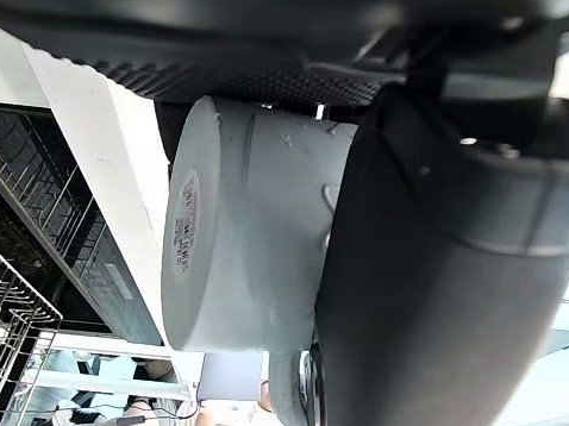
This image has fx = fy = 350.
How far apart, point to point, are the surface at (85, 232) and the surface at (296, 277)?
approx 411 mm
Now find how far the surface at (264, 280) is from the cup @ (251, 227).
About 11 mm, straight-line.
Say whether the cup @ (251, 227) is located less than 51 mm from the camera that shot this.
nope
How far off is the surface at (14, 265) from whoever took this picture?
It's about 501 mm away.
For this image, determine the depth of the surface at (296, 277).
Roughly 76 mm from the viewpoint.
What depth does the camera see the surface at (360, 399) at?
Looks like 66 mm.
